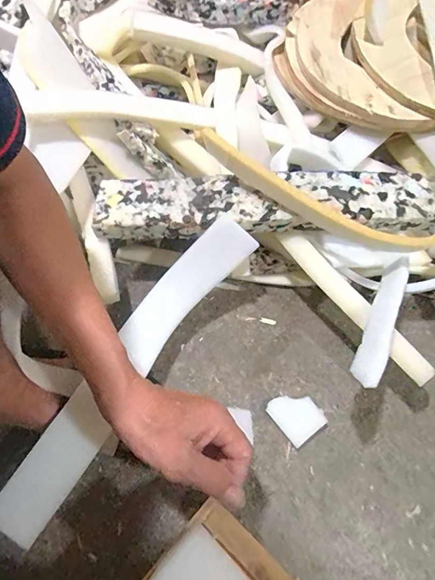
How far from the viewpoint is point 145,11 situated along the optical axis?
0.627 meters

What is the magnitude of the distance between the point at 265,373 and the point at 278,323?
0.073 meters

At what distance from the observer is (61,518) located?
430 mm

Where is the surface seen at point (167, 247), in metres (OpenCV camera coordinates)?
(-0.075, -0.064, 0.584)

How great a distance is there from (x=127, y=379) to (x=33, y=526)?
7.34 inches

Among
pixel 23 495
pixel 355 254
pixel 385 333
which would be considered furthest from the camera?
pixel 355 254

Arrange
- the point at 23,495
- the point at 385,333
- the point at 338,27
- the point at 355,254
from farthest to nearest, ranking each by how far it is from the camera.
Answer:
the point at 338,27
the point at 355,254
the point at 385,333
the point at 23,495

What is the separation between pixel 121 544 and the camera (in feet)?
1.387

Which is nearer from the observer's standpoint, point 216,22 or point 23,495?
point 23,495

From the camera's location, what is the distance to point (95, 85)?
0.522 m

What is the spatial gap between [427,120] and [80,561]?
26.44 inches

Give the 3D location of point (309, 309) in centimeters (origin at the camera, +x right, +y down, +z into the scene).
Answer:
(12.9, 2.6, 55.6)

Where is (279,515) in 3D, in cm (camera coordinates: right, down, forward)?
(6.6, 23.9, 43.6)

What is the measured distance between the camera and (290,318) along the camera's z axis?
54.8 centimetres

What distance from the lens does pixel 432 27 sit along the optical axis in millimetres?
555

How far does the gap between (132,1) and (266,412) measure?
26.72 inches

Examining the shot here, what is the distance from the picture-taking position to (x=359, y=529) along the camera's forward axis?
0.431 meters

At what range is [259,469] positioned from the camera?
17.89 inches

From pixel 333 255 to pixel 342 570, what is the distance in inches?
13.21

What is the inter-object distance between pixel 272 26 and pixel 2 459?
69.5cm

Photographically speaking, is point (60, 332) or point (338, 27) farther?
point (338, 27)

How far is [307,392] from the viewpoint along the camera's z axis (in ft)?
1.638

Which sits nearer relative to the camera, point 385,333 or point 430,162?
point 385,333
